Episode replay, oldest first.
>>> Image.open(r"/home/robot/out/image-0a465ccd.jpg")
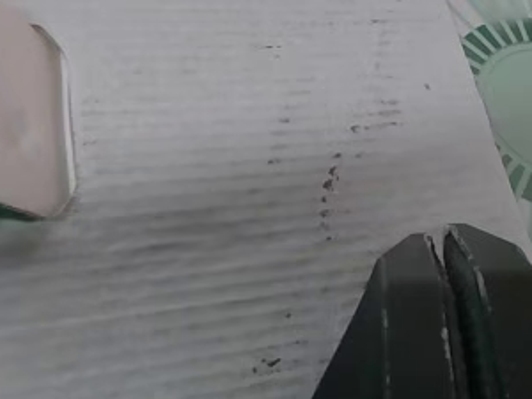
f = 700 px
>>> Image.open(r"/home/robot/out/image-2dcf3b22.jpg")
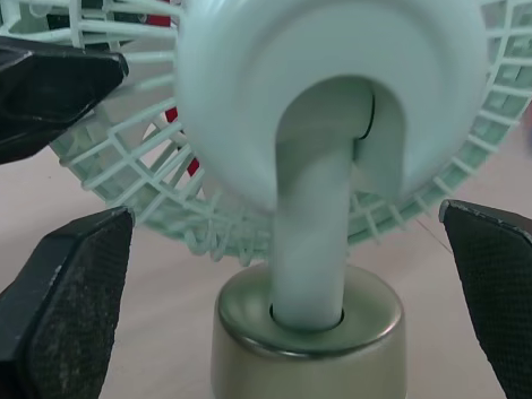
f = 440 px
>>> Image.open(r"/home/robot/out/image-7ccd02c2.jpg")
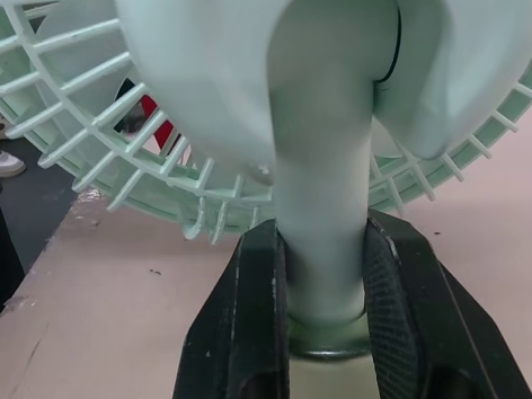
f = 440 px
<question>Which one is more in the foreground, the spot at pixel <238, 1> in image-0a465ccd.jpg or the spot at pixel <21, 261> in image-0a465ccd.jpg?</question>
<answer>spot at pixel <21, 261> in image-0a465ccd.jpg</answer>
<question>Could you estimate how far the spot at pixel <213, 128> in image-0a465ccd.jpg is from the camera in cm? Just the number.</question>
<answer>10.5</answer>
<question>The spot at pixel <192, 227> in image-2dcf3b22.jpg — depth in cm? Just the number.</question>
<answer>12.5</answer>
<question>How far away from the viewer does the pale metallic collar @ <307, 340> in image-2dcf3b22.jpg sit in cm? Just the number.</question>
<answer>10.9</answer>
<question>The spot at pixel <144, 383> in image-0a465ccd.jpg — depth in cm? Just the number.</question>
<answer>9.1</answer>
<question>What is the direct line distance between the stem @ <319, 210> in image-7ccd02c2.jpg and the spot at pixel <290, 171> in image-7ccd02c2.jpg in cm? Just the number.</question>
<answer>0.9</answer>
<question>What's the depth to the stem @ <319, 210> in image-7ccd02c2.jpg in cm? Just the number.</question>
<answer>7.7</answer>
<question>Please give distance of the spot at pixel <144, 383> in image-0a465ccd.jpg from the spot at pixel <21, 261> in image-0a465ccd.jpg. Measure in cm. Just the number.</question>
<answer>2.2</answer>
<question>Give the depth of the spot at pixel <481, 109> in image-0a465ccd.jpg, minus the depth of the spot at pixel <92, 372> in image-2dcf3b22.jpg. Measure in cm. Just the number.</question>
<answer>4.2</answer>
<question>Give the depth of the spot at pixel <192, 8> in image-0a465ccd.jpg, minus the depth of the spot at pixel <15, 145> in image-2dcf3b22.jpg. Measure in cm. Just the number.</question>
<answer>2.6</answer>
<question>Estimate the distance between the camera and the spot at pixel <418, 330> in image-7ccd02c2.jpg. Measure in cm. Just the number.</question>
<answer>6.0</answer>
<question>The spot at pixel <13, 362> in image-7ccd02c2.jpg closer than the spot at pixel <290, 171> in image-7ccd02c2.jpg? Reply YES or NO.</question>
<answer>NO</answer>
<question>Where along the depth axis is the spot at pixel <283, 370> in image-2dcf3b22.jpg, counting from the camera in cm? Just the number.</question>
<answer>10.9</answer>
